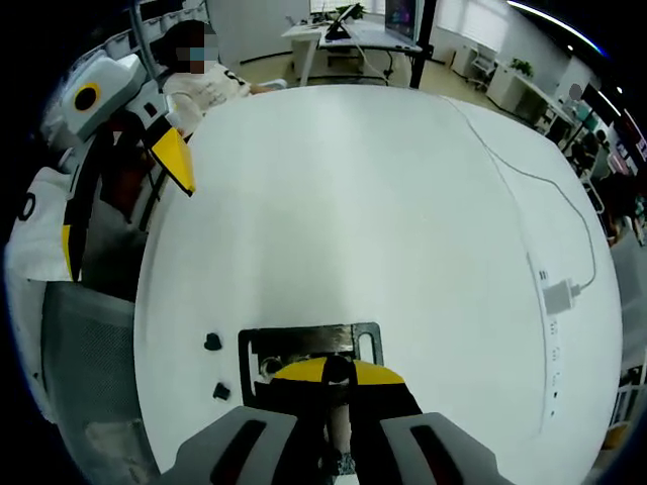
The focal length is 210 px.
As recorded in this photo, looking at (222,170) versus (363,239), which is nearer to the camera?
(363,239)

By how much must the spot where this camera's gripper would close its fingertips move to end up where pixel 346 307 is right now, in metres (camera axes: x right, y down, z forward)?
(0.008, -0.014, 0.077)

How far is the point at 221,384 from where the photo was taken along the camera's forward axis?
169 millimetres

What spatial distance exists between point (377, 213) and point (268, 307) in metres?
0.159

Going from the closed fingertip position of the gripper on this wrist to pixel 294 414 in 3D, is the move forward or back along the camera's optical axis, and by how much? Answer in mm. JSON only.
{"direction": "back", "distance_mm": 70}

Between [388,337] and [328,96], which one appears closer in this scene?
[388,337]

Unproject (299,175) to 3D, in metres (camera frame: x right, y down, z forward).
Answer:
(-0.045, -0.109, 0.265)

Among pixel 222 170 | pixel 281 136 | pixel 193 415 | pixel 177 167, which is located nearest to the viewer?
pixel 177 167

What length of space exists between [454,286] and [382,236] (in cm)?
9.9

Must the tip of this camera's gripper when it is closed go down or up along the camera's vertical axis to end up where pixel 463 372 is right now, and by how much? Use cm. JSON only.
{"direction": "down", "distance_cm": 6.0}

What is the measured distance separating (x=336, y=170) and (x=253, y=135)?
172mm

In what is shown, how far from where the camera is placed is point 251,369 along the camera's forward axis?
17.7cm

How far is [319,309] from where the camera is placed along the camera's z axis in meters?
0.202

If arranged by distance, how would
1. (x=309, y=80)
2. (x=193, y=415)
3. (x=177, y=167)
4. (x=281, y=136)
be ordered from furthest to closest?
(x=309, y=80), (x=281, y=136), (x=193, y=415), (x=177, y=167)

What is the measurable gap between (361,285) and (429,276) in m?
0.075

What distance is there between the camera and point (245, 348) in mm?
183

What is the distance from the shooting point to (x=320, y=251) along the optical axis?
225 millimetres

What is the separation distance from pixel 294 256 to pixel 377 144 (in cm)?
21.2

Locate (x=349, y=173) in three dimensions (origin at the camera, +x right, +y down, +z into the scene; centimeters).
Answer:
(2.0, -11.1, 26.6)

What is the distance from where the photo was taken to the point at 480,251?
225 millimetres

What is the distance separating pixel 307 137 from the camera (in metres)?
0.296

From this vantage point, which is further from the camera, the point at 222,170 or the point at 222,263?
the point at 222,170

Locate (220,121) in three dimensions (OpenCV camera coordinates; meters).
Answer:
(-0.236, -0.285, 0.334)

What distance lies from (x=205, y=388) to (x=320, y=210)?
0.241m

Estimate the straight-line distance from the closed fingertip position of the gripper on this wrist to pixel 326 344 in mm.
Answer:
26

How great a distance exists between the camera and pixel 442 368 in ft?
0.583

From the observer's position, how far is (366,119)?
1.042 feet
